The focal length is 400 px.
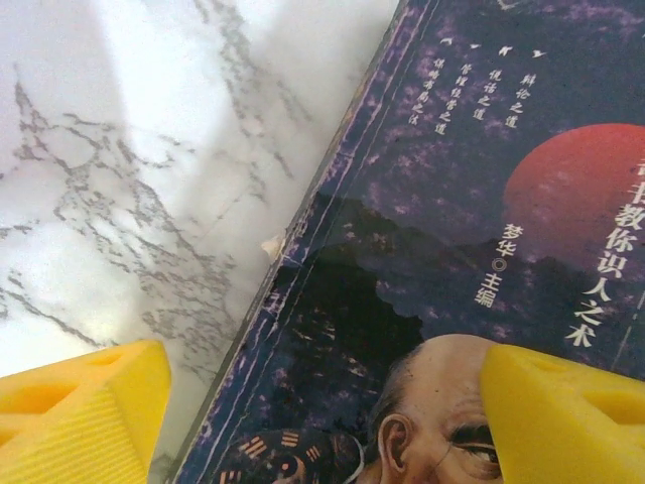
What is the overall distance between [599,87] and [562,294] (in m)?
0.06

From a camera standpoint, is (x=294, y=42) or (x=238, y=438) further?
(x=294, y=42)

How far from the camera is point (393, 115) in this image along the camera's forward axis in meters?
0.10

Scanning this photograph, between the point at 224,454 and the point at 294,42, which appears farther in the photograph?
the point at 294,42

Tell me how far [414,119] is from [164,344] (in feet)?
0.29

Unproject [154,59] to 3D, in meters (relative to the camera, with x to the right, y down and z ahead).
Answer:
(-0.046, -0.049, 0.107)

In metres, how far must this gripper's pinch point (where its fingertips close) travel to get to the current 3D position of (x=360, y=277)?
0.02

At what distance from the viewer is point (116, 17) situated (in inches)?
4.09

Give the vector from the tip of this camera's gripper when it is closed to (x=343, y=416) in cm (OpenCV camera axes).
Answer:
(0.4, 1.2, -0.2)

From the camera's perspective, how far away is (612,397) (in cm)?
7.0

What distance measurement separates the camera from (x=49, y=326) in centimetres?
9.7

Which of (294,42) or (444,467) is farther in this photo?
(294,42)

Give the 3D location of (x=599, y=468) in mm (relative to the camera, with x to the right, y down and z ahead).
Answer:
(40, 33, 56)

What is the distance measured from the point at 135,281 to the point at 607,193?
12.4 cm

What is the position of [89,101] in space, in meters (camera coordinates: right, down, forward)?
(-0.060, -0.036, 0.101)

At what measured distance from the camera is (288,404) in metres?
0.09

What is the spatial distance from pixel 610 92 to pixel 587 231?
3.8cm

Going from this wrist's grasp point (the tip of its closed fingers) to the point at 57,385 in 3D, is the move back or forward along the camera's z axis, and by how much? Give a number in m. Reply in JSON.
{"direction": "back", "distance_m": 0.024}

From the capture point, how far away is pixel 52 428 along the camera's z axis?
0.189 feet

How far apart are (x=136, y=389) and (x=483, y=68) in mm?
112

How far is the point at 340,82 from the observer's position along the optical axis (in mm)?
126

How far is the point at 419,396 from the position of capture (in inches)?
3.69

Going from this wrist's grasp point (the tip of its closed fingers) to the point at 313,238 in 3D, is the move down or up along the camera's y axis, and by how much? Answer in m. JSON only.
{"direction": "up", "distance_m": 0.030}

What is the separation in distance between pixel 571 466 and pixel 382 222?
5.9 cm

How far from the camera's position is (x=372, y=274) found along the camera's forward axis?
0.315 feet
